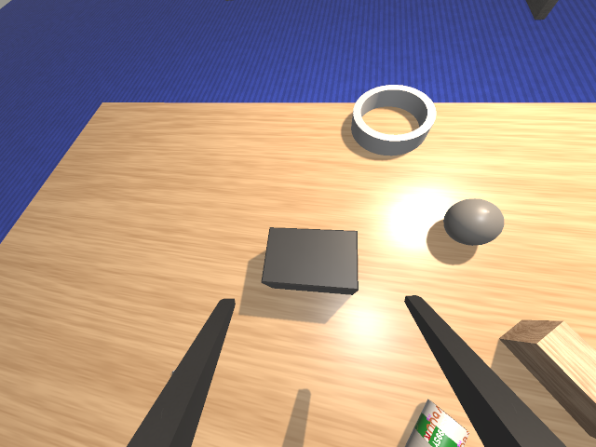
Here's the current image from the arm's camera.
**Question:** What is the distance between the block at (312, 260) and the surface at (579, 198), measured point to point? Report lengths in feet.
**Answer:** 1 foot

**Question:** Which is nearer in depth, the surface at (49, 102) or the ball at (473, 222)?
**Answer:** the ball at (473, 222)

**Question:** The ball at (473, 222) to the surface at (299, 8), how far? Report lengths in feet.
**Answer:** 8 feet

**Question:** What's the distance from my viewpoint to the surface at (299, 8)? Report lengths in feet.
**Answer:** 6 feet

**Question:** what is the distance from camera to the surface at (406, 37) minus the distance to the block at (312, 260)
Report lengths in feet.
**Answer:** 4 feet

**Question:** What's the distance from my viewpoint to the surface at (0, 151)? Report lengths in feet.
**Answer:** 5 feet

